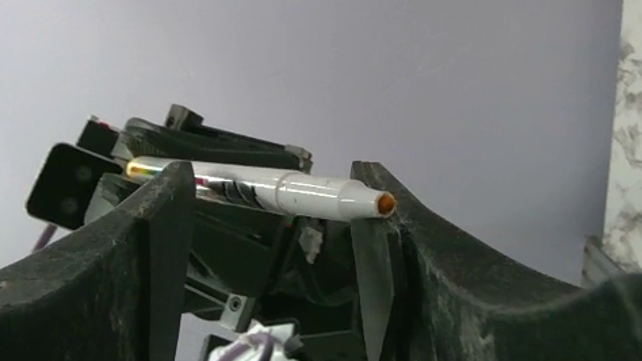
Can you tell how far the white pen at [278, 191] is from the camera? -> about 140 mm
